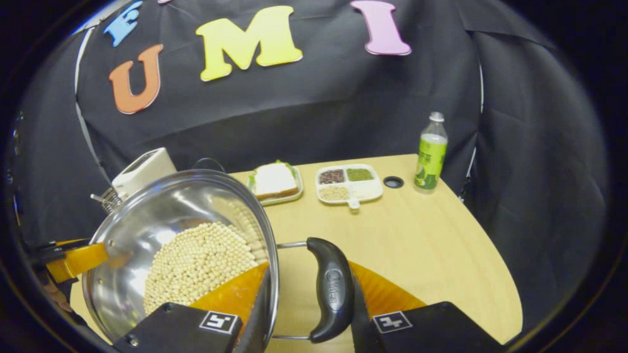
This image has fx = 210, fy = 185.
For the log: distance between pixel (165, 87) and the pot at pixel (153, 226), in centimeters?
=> It's about 68.5 centimeters.
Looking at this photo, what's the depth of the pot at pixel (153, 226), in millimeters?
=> 203 millimeters.
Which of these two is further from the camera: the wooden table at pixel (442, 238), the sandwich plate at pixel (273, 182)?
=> Looks like the sandwich plate.
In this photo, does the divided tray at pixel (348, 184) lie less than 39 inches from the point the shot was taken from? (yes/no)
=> Yes.
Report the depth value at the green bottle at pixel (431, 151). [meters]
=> Depth: 0.389 meters.
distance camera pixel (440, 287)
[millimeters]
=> Looks like 234 millimeters.
